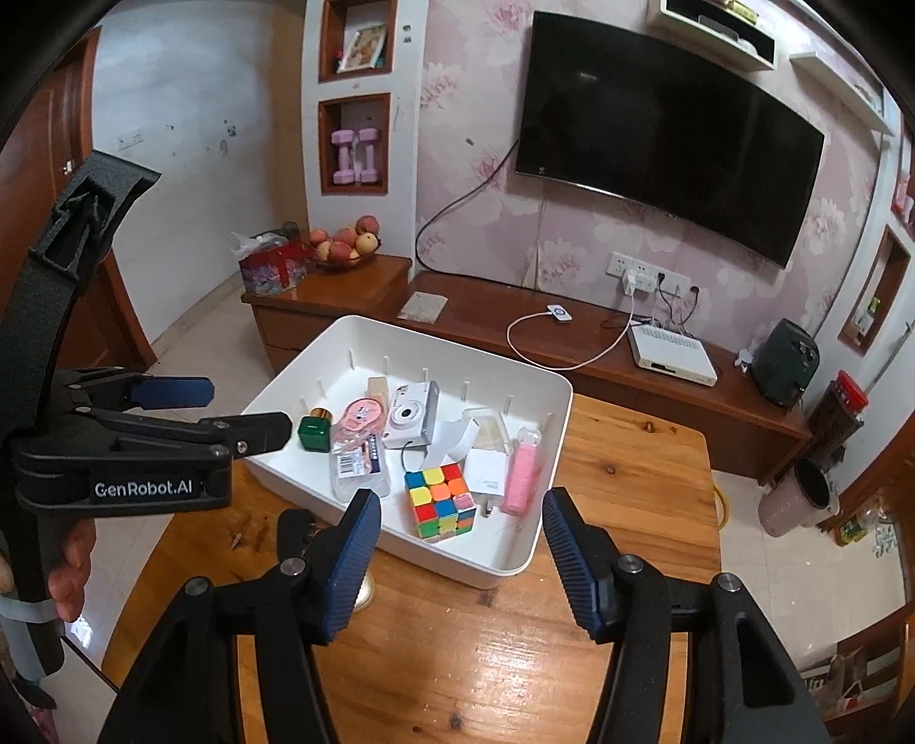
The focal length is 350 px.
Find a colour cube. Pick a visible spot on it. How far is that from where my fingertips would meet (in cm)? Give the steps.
Where the fingertips would meet: at (466, 501), depth: about 12.9 cm
Colour cube: at (443, 505), depth: about 30.4 cm
Forward = object depth - fingertip depth = 30.4 - 12.9 = 17.5 cm
Right of the fingertips: about -1.9 cm
Down from the fingertips: about 5.3 cm
Total distance = sqrt(forward^2 + right^2 + down^2) = sqrt(17.5^2 + (-1.9)^2 + 5.3^2) = 18.4 cm
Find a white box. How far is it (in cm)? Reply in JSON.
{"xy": [329, 375], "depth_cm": 44.7}
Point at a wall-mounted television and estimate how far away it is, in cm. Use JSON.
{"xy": [595, 133], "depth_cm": 77.2}
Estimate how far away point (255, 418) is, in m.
0.133
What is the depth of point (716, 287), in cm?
103.2
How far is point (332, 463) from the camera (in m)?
0.347
